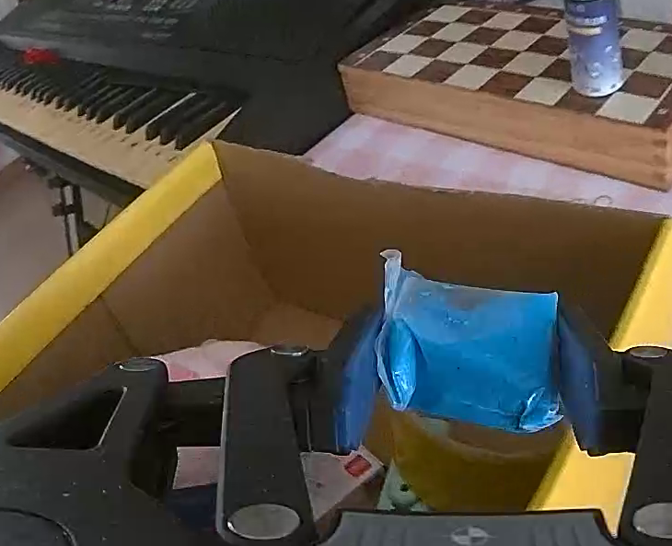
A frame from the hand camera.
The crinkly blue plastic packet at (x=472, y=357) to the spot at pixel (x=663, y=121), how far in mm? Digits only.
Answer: 309
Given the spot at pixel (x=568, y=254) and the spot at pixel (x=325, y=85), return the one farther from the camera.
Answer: spot at pixel (x=325, y=85)
